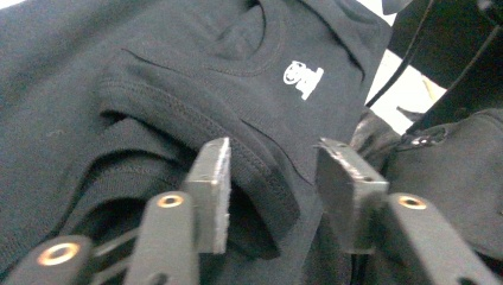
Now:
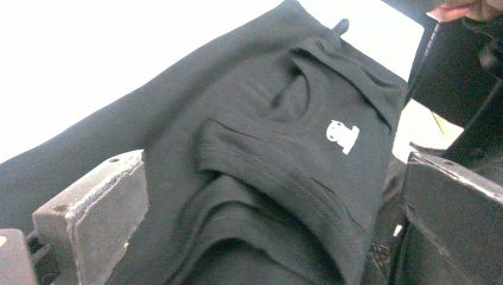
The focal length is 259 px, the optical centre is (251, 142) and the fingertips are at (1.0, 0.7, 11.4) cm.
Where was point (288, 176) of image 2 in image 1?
[210, 117]
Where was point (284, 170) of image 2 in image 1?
[205, 110]
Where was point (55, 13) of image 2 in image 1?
out of view
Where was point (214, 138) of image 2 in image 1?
[119, 70]
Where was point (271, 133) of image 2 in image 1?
[202, 69]
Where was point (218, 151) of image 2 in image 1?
[122, 86]
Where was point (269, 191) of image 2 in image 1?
[184, 138]
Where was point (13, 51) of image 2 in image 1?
out of view
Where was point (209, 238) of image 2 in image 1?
[94, 198]
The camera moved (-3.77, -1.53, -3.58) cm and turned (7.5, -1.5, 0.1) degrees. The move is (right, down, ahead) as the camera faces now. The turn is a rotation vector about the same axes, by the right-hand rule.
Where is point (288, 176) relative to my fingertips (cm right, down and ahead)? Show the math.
In image 1: (210, 117)
Lens distortion: small
Without the rotation = (210, 117) rotated by (-7.5, 1.5, -0.1) degrees = (217, 151)
Shift in x = 217 − 288 = -71 px
Pixels from centre = 217 − 251 = -34 px
Depth = (focal length × move right − pixels from centre × move ahead) / shift = (259 × (-3.77) − (-34) × (-3.58)) / (-71) = (-976.43 − 121.72) / (-71) = -1098.15 / (-71) = 15.5 cm
Right of the camera = (x − centre x) × depth / focal length = (288 − 251) × 15.5 / 259 = 2.2 cm
Down from the camera = (y − centre y) × depth / focal length = (176 − 142) × 15.5 / 259 = 2.0 cm
From the fingertips = (right, down, depth) − fingertips = (2.2, 2.0, 15.5) − (1.0, 0.7, 11.4) = (1.2, 1.3, 4.1) cm
Between the fingers? no
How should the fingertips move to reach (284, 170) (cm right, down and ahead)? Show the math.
In image 1: (205, 110)
Lens distortion: small
Without the rotation = (205, 110) rotated by (-7.5, 1.5, -0.1) degrees = (212, 144)
Shift in x = 212 − 284 = -72 px
Pixels from centre = 212 − 251 = -39 px
Depth = (focal length × move right − pixels from centre × move ahead) / shift = (259 × (-3.77) − (-39) × (-3.58)) / (-72) = (-976.43 − 139.62) / (-72) = -1116.05 / (-72) = 15.5 cm
Right of the camera = (x − centre x) × depth / focal length = (284 − 251) × 15.5 / 259 = 2.0 cm
Down from the camera = (y − centre y) × depth / focal length = (170 − 142) × 15.5 / 259 = 1.7 cm
From the fingertips = (right, down, depth) − fingertips = (2.0, 1.7, 15.5) − (1.0, 0.7, 11.4) = (1.0, 1.0, 4.1) cm
Between the fingers? no
